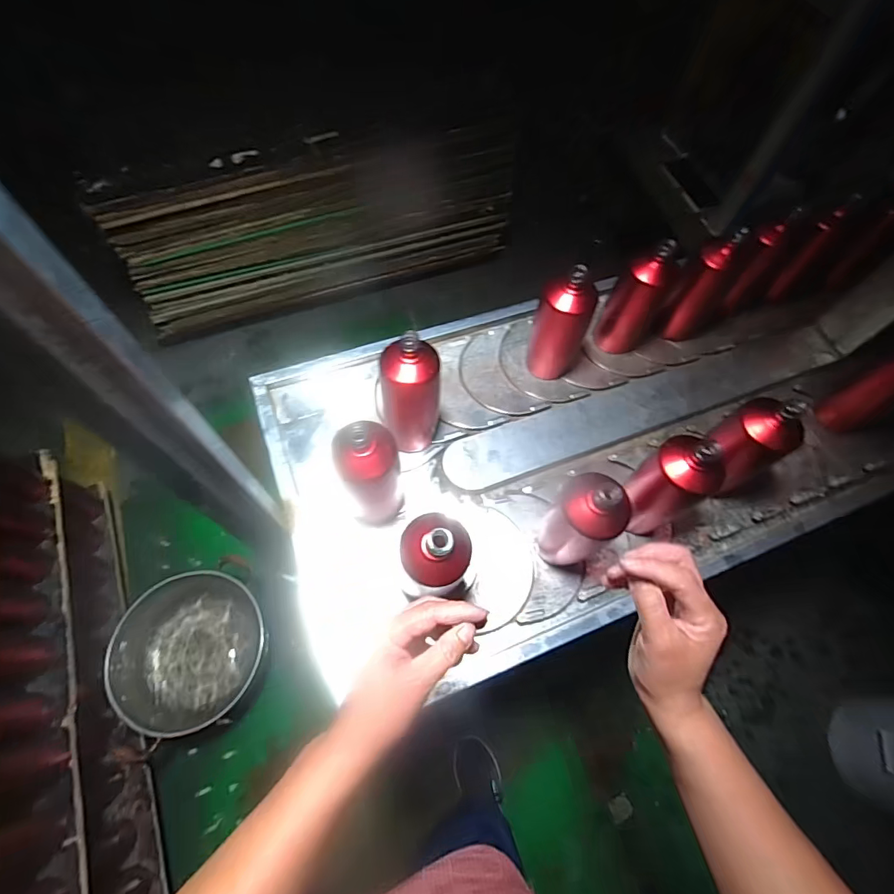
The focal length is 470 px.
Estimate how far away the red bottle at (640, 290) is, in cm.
76.1
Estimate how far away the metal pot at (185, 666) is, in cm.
107.3
